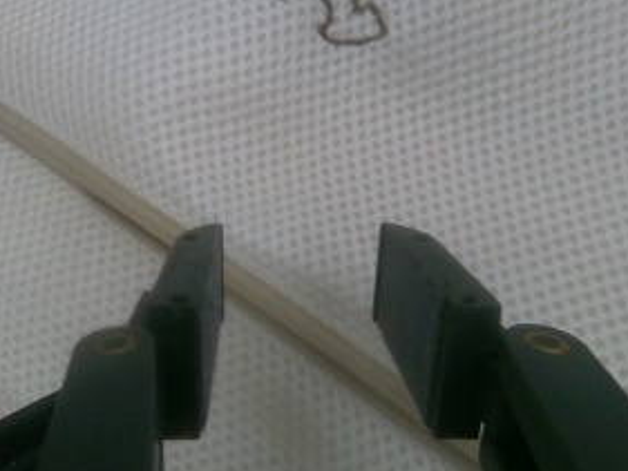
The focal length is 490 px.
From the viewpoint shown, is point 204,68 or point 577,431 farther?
point 204,68

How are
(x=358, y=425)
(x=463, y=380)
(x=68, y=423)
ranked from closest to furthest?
1. (x=68, y=423)
2. (x=463, y=380)
3. (x=358, y=425)

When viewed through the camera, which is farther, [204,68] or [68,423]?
[204,68]

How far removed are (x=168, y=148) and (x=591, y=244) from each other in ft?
0.436

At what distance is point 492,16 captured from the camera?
15.5 cm

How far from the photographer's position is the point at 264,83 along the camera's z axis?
0.155m

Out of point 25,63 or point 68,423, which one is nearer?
point 68,423

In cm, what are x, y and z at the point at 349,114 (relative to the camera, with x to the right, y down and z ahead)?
(1.1, -3.9, 15.8)

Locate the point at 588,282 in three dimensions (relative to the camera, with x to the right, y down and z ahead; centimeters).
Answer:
(7.9, 1.4, 15.1)

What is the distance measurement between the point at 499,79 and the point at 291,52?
0.065 metres

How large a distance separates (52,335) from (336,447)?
0.096m

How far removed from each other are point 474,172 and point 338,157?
4.2cm

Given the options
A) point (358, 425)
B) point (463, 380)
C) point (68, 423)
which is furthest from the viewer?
point (358, 425)

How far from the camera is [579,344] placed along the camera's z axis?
7.2 cm

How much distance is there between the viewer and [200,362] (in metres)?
0.074

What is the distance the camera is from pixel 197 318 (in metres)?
0.072

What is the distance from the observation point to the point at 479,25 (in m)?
0.155

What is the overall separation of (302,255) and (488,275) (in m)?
0.053

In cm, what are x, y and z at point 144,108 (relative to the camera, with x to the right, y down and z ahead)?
(-5.5, -4.1, 15.1)

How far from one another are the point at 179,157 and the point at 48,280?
6.0cm

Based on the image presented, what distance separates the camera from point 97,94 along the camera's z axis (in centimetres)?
15.2

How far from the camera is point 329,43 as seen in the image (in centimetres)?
15.6

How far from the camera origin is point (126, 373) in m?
0.060
